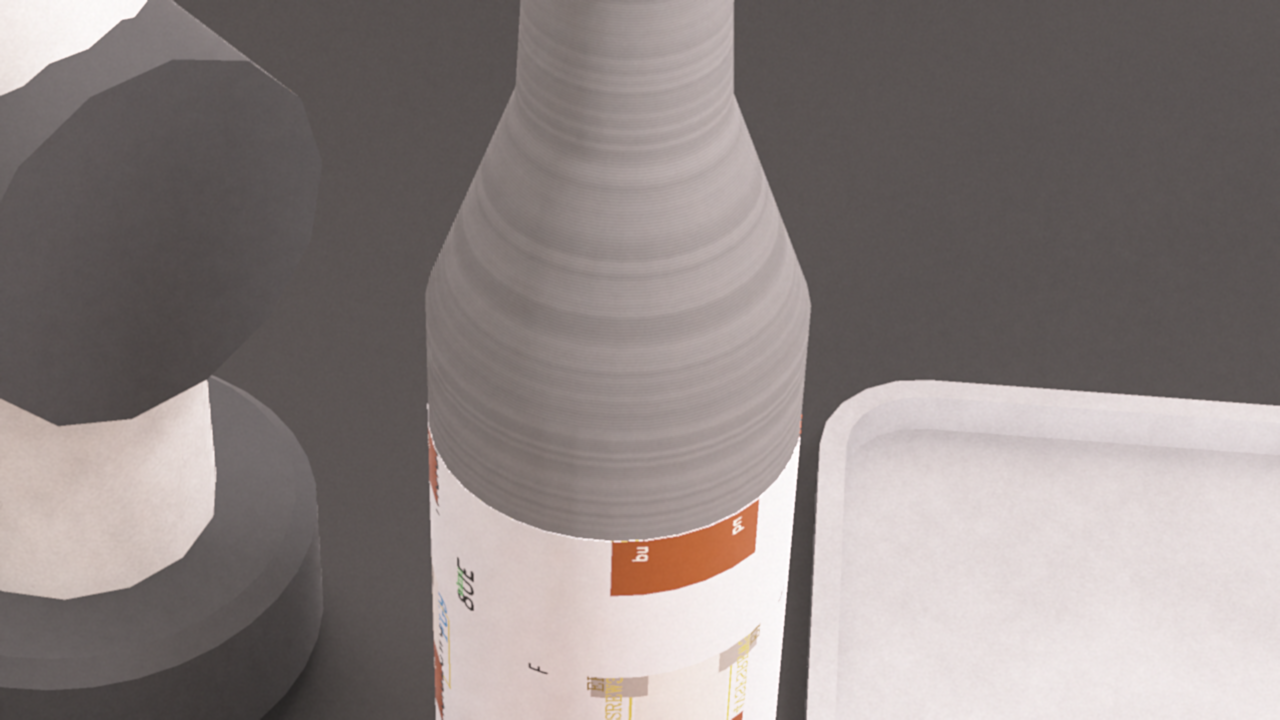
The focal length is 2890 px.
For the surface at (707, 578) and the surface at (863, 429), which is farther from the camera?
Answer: The surface at (863, 429).
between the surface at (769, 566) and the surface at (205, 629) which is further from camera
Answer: The surface at (205, 629).
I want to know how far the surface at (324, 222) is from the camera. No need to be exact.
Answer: 68 centimeters.
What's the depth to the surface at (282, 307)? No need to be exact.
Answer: 66 centimeters.
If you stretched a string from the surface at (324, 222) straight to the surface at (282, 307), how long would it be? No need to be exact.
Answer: 3 centimeters.
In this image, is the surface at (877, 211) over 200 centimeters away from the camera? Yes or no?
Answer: No.
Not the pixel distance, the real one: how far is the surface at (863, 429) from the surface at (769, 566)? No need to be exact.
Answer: 16 centimeters.
